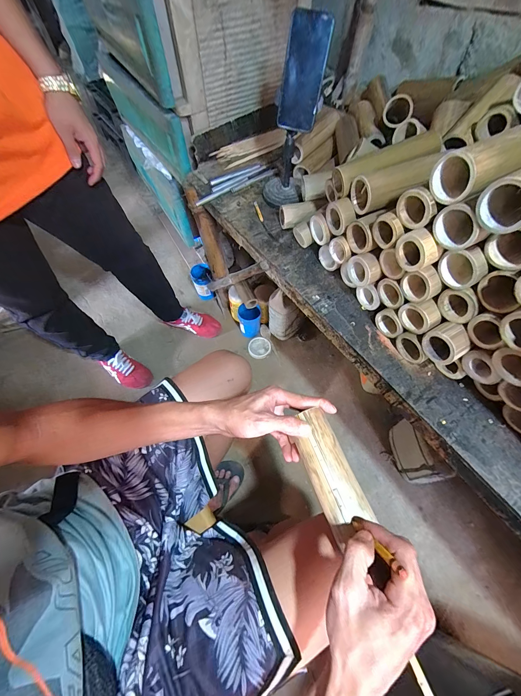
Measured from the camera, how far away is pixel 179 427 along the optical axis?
1.250ft

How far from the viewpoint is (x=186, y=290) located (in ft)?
4.247

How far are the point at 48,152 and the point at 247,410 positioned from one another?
58.2 centimetres

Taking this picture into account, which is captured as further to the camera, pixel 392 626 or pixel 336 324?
pixel 336 324

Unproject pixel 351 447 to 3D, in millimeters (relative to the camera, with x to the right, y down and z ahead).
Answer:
(300, 326, 929)

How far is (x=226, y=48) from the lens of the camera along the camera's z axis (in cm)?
66.4

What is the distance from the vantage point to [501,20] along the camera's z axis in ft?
2.108

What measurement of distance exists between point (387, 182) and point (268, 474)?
813mm

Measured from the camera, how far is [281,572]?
34.6 centimetres

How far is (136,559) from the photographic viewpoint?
1.292ft

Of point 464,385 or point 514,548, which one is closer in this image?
point 464,385

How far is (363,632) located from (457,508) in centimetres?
81.8

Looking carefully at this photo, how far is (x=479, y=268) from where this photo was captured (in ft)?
1.184

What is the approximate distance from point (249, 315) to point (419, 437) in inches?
27.12

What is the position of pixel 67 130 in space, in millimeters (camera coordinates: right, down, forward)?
(-359, -403, 525)

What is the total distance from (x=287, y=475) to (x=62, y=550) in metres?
0.663

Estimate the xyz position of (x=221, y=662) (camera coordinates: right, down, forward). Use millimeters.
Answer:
(-43, 342, 307)

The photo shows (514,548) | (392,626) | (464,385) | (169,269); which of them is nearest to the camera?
(392,626)

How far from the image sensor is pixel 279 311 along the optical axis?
1.000 metres

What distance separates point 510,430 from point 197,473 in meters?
0.524

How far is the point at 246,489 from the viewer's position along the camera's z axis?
0.882m

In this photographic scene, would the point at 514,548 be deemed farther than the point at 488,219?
Yes

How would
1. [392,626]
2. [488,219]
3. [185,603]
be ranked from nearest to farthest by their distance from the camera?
1. [392,626]
2. [488,219]
3. [185,603]
